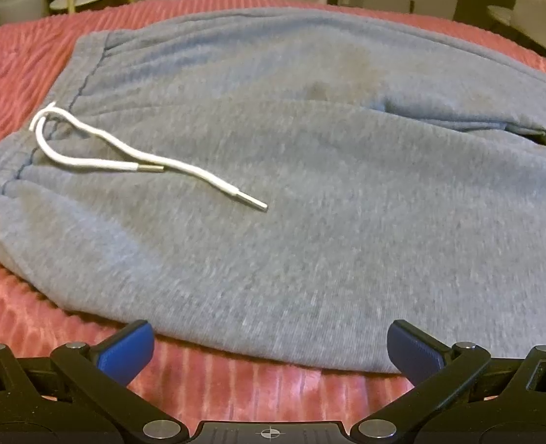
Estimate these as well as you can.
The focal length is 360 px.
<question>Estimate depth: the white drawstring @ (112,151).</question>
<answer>about 0.282 m</answer>
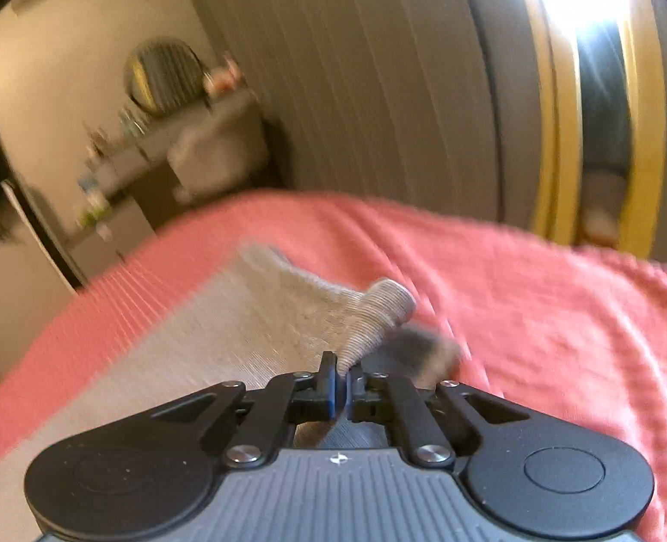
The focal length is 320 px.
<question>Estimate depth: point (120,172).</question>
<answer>about 1.220 m</answer>
